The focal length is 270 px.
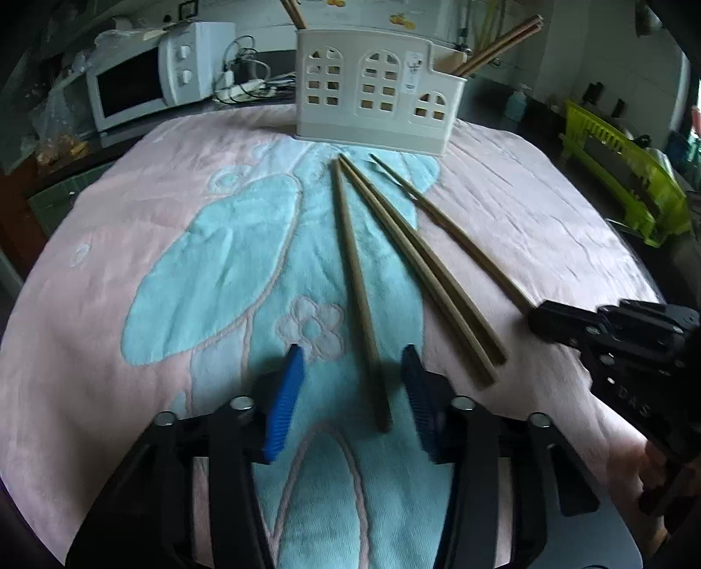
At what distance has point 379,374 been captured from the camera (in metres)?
0.12

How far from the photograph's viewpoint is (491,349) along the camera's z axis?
13.5 cm

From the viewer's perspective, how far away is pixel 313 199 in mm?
208

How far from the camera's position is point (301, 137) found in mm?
293

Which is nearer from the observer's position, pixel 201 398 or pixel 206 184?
pixel 201 398

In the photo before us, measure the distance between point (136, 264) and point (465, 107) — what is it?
0.97 m

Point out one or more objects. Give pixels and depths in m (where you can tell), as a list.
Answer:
- white microwave (149, 88)
- lime-green dish rack (627, 175)
- white utensil holder (377, 110): 0.256 m
- single chopstick (357, 280): 0.155 m

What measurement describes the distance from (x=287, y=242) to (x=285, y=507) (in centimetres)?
15.3

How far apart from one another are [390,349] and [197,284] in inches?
4.70

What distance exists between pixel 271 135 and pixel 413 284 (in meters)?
0.27

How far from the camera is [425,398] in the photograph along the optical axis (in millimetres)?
80

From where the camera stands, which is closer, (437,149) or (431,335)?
(431,335)

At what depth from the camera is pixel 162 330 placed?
124 mm

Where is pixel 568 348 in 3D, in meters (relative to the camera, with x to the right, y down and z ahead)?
(0.148, 0.045, 0.138)

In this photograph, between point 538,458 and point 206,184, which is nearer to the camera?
point 538,458

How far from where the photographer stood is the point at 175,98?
0.47 metres

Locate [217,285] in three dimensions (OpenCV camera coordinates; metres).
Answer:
(-0.081, 0.002, 0.147)

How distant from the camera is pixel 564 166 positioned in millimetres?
482
